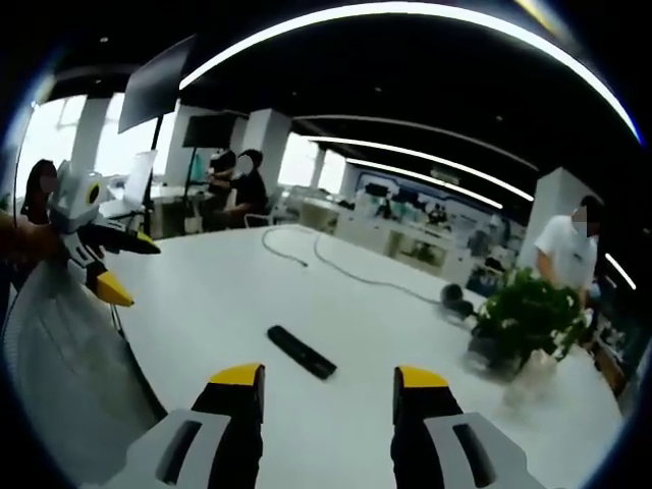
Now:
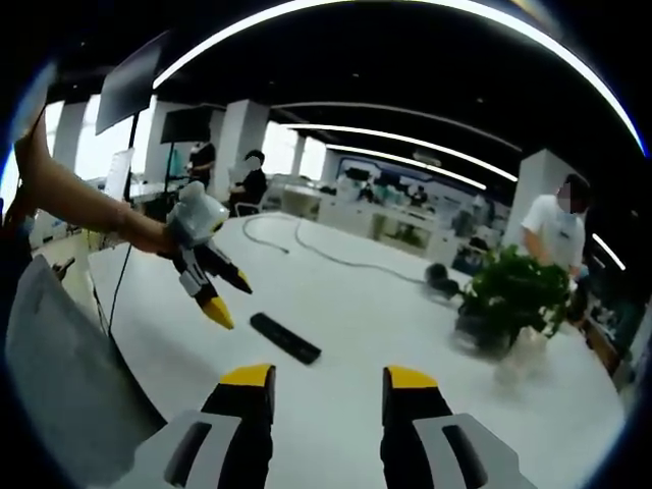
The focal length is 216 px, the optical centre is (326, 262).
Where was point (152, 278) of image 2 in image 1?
[169, 281]
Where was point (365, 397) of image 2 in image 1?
[376, 414]
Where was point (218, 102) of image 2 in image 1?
[240, 109]
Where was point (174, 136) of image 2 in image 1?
[196, 140]
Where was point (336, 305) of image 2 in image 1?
[353, 321]
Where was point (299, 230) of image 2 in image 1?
[317, 244]
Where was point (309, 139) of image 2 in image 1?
[329, 152]
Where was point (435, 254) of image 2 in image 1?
[450, 273]
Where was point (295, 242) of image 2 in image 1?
[314, 256]
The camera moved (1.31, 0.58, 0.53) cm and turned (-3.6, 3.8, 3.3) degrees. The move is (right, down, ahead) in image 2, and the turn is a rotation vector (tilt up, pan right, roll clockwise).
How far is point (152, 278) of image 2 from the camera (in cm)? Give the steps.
In image 1: (169, 281)
Lens distortion: too large to triangulate
Depth by eye ≈ 41.8 cm
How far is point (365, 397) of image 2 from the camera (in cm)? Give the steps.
In image 1: (376, 414)
Lens distortion: too large to triangulate
Depth by eye ≈ 28.6 cm
